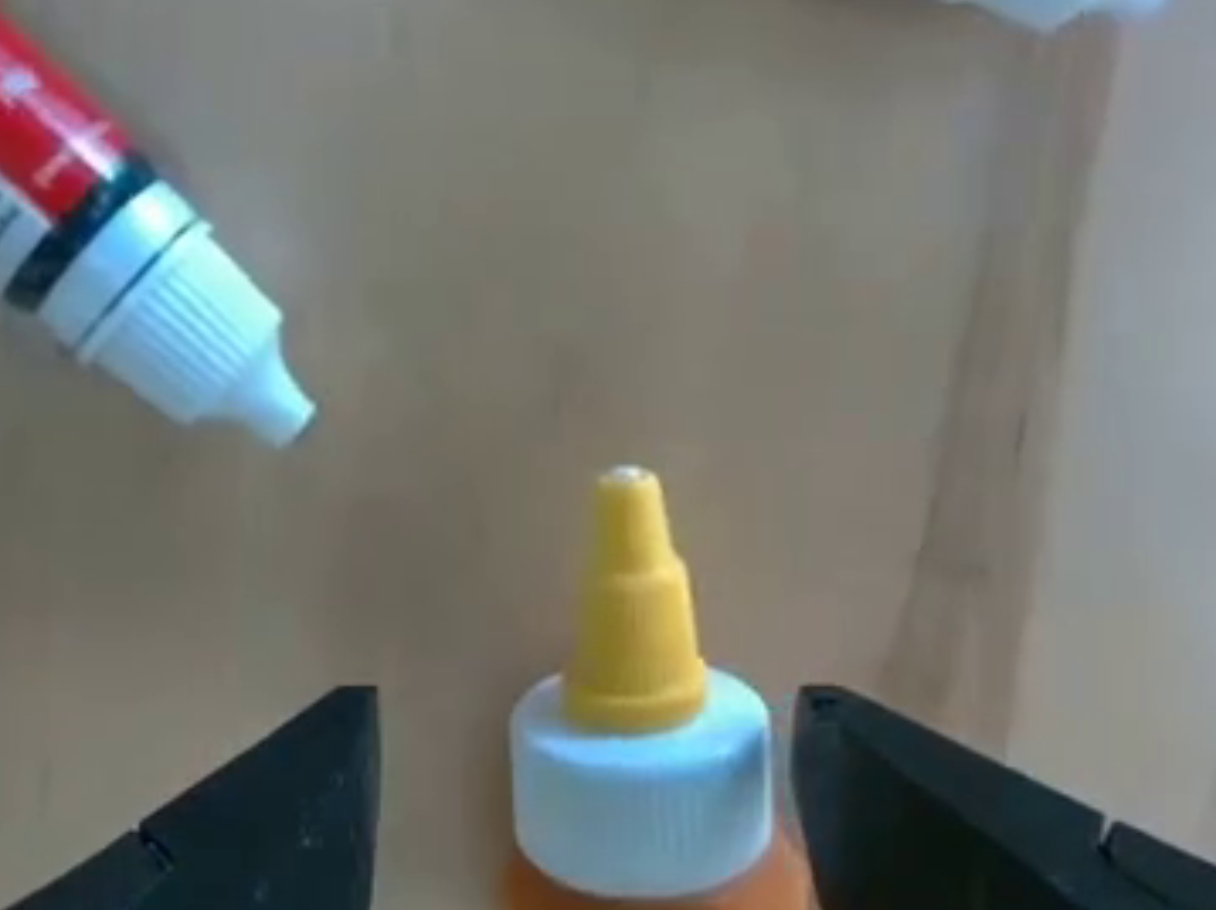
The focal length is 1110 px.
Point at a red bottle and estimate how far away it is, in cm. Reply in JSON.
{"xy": [39, 174], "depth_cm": 9.3}
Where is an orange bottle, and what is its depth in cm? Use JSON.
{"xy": [640, 870], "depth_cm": 10.3}
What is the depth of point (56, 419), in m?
0.12
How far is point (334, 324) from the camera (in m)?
0.12
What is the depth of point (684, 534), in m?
0.13
